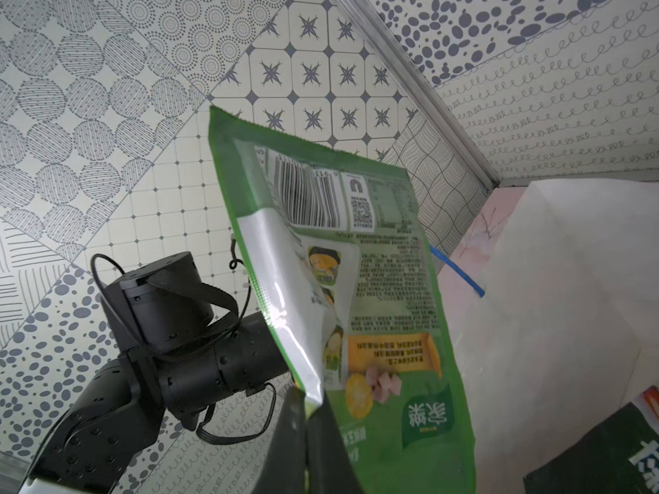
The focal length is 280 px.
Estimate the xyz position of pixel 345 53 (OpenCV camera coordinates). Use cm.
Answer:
(3.0, -37.0, 56.4)

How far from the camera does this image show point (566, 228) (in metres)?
0.258

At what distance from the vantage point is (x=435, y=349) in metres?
0.127

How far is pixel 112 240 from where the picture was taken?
0.441 metres

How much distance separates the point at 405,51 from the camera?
0.583 meters

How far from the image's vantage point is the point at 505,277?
295mm

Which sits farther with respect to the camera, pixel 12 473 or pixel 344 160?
pixel 12 473

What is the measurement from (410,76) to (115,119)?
1.870 feet

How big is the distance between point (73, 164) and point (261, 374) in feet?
1.488

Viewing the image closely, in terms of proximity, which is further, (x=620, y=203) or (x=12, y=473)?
(x=12, y=473)

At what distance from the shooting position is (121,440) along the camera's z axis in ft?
0.625

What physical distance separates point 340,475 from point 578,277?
13.52 inches

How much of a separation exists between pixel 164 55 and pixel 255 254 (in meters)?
0.529

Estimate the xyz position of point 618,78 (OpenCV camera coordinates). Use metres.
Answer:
(0.396, -0.217, 0.420)

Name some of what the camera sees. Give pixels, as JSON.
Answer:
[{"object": "black-band packet", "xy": [639, 449]}]

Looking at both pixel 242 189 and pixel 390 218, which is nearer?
pixel 242 189

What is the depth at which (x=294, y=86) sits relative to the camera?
53.1 cm

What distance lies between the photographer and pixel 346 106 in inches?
22.81
